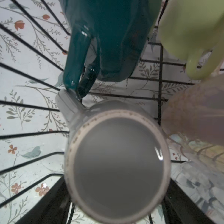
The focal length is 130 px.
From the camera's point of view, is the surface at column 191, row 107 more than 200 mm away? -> No
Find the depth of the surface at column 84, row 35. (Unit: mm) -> About 86 mm
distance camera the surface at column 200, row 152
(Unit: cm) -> About 10.2 cm
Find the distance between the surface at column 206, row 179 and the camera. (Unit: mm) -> About 129 mm
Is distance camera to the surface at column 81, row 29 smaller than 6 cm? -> No
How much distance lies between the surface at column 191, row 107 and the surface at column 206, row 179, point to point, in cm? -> About 7.7 cm
